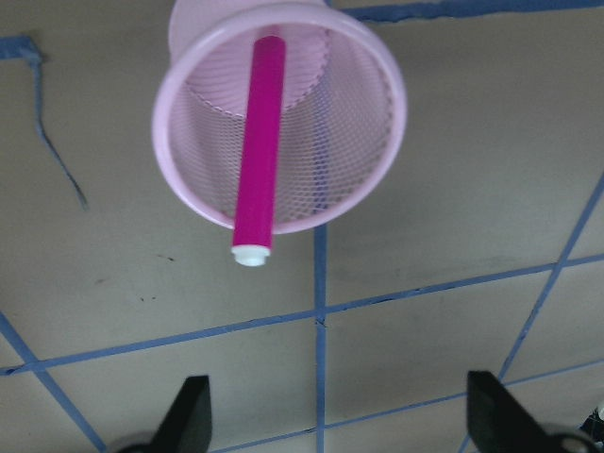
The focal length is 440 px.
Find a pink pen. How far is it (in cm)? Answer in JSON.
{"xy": [252, 236], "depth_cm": 16.5}
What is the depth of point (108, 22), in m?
0.21
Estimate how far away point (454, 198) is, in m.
0.34
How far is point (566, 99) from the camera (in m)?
0.29
